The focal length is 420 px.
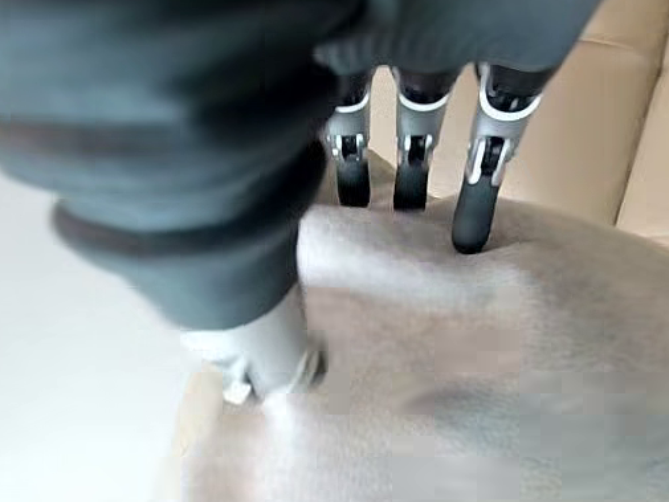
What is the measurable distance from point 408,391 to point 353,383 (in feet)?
0.052

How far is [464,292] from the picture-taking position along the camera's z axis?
0.125m

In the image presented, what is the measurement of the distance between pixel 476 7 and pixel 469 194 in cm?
6.3

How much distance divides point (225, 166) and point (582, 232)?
0.406ft

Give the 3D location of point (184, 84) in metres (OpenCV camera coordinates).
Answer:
(-0.016, -0.018, 0.047)

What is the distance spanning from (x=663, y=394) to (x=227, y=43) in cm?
12.6

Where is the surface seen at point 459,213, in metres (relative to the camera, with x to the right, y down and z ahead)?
(0.039, -0.011, 0.132)

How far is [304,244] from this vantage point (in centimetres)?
14.0

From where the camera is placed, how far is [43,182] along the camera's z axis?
0.169 ft

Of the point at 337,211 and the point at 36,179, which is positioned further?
the point at 337,211

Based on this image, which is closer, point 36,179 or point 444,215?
point 36,179

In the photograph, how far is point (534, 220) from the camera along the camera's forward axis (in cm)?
13.8

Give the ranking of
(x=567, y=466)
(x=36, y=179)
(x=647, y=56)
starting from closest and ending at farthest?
(x=36, y=179) < (x=567, y=466) < (x=647, y=56)

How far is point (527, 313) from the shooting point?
0.379ft

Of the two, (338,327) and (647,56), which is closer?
(338,327)

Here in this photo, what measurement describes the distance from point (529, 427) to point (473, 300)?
0.037m

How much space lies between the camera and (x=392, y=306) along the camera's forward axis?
0.422ft

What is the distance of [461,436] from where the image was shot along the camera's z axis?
10.6 centimetres

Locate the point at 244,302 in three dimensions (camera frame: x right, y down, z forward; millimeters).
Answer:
(-16, 9, 72)

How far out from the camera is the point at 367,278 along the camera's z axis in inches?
5.27

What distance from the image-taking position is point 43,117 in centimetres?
4.7

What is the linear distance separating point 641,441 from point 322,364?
83 millimetres

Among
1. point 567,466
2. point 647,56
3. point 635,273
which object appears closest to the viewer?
point 567,466
